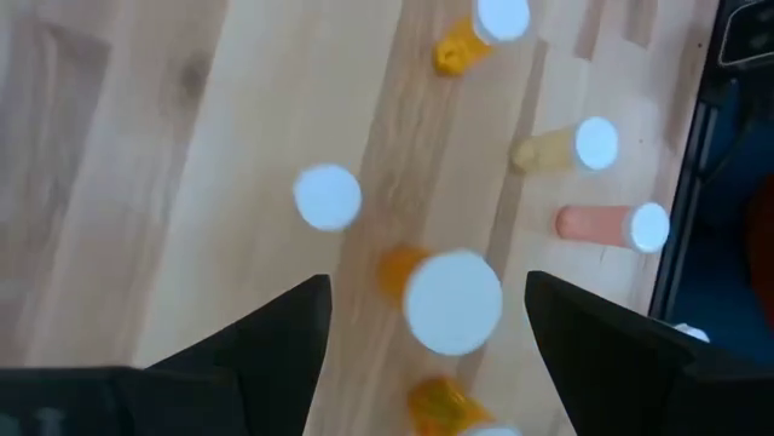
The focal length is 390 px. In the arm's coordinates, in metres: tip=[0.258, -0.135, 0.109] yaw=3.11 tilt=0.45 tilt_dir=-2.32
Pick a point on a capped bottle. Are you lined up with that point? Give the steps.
Capped bottle: pixel (451, 302)
Going straight down, the gripper lands at: (346, 253)
Gap right in the picture ~ 0.034 m
Gap up in the picture ~ -0.016 m
Picture right, in the arm's axes = (cos(yaw), sin(yaw)) = (cos(3.11), sin(3.11)) = (-1.000, 0.032)
Picture up, in the arm's axes = (-sin(yaw), cos(yaw)) = (-0.032, -1.000)
Move = gap right * picture right + gap up * picture up = 0.034 * (-1.000, 0.032) + (-0.016) * (-0.032, -1.000) = (-0.033, 0.017) m
Target = tip + move = (0.258, -0.135) + (-0.033, 0.017) = (0.225, -0.118) m
Distance to move = sqrt((-0.033)**2 + 0.017**2) = 0.037 m
Lined up (within 0.02 m)? 0.037 >= 0.02, so no
